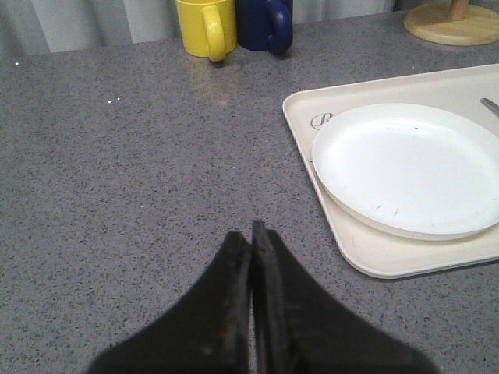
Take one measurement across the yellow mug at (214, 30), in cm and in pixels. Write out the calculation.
Physical size ~ 8.2 cm
Opposite edges: (181, 30), (235, 30)
Apparent size = 235 - 181 = 54 px
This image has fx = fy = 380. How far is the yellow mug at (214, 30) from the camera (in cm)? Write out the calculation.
Distance = focal length * physical size / apparent size = 380 * 8.2 / 54 = 57.7 cm
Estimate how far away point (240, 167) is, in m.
0.398
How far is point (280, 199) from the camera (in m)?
0.362
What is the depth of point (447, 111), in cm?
45.0
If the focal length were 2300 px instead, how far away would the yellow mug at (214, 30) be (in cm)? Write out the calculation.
Distance = focal length * physical size / apparent size = 2300 * 8.2 / 54 = 349.3 cm
